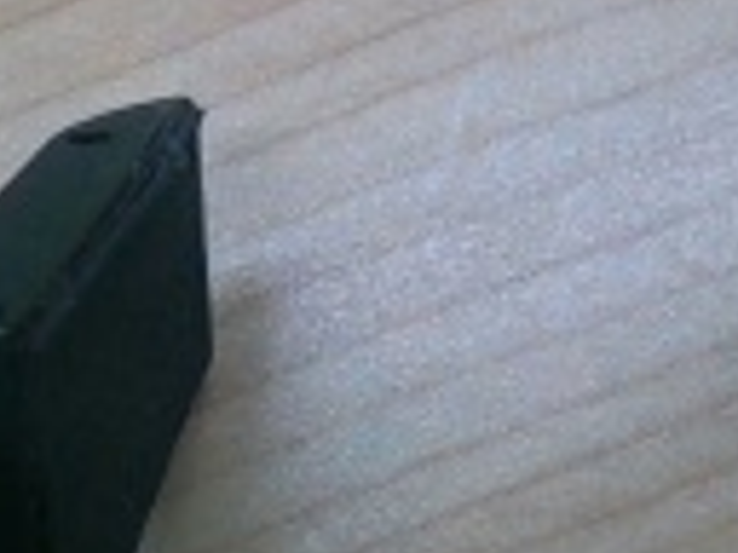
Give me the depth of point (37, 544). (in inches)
Depth: 2.7 in.
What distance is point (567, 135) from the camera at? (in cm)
Somewhere near 11.5 cm.
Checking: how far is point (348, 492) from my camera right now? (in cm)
Its depth is about 10.4 cm.
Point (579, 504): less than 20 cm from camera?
Yes.
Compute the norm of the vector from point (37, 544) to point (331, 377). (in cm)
Close to 4.3 cm.
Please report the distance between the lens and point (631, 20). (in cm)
Maybe 11.9 cm.
